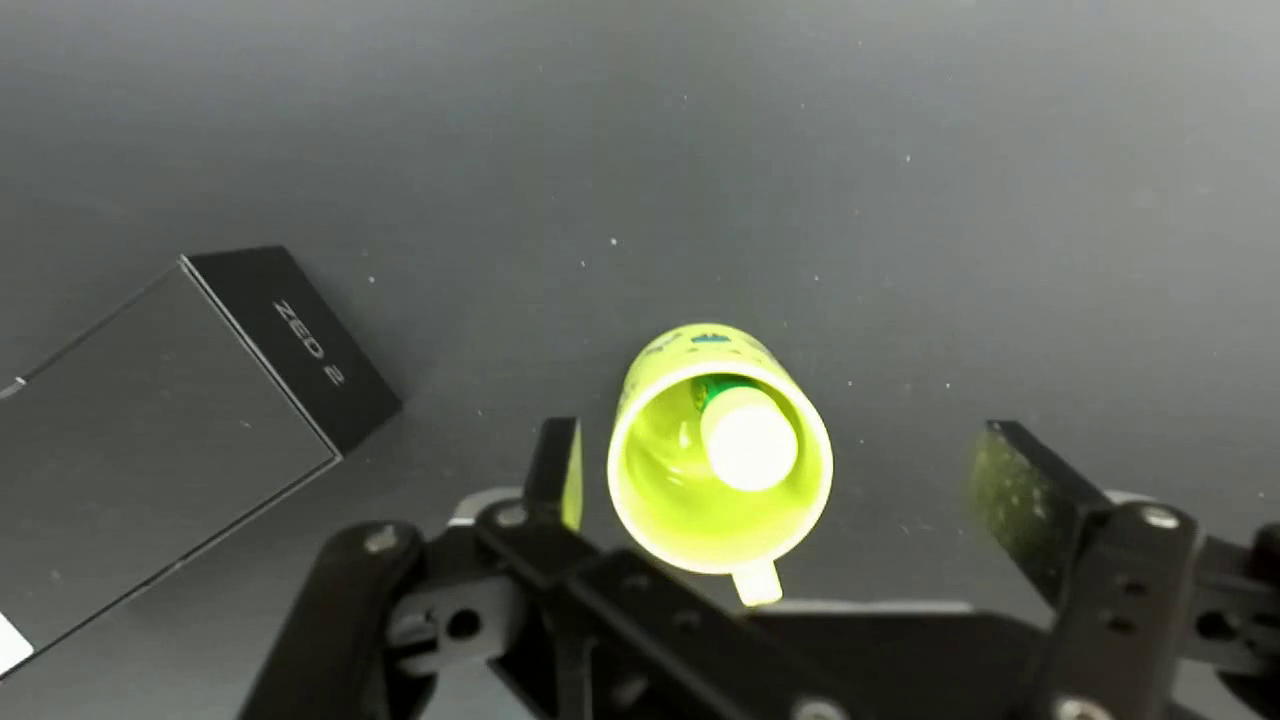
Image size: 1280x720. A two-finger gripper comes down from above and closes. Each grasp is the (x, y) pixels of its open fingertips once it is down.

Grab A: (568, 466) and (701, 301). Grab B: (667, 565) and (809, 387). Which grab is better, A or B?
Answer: B

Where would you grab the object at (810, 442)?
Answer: [[662, 562], [800, 381]]

